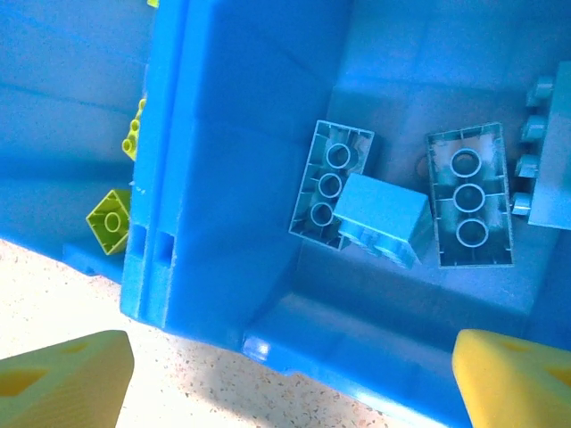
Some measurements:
Of the two sideways gaps around the yellow-green lego near column 108, row 220, is the gap to the left border the larger one?

no

To separate the yellow-green lego near column 108, row 220 from the gripper, is it good advice to move the yellow-green lego near column 108, row 220 toward the camera image's right?

no

